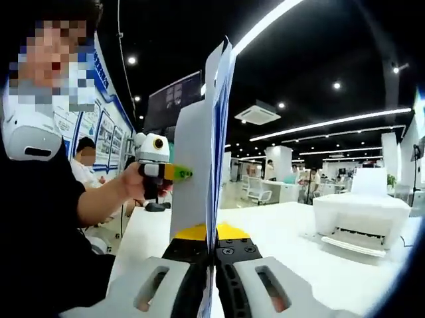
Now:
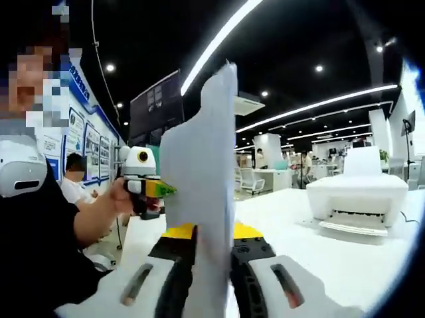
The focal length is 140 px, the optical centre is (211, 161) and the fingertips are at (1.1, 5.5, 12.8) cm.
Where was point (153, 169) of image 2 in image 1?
[167, 157]
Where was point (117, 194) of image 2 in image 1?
[129, 178]
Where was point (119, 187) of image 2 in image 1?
[133, 172]
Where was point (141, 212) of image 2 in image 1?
[151, 198]
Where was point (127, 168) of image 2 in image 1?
[142, 153]
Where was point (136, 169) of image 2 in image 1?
[151, 155]
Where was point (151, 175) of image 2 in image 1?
[166, 162]
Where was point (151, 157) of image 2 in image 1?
[166, 145]
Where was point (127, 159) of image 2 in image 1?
[142, 145]
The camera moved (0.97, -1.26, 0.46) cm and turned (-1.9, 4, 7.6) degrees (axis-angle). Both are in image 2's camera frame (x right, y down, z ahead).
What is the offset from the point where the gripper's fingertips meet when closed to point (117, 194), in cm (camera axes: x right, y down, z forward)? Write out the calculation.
In image 1: (129, 178)
Lens distortion: too large to triangulate
Depth by eye ≈ 25.9 cm
Right of the camera ≈ -21.4 cm
Down from the camera ≈ 7.6 cm
From the fingertips = (right, down, depth) − fingertips = (-21.4, 7.6, 25.9) − (1.1, 5.5, 12.8) = (-22.5, 2.1, 13.1) cm
Between the fingers? no
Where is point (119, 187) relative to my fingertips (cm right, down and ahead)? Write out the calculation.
In image 1: (133, 172)
Lens distortion: too large to triangulate
Depth by eye ≈ 25.8 cm
Right of the camera ≈ -20.3 cm
Down from the camera ≈ 5.9 cm
From the fingertips = (right, down, depth) − fingertips = (-20.3, 5.9, 25.8) − (1.1, 5.5, 12.8) = (-21.4, 0.4, 13.0) cm
Between the fingers? no
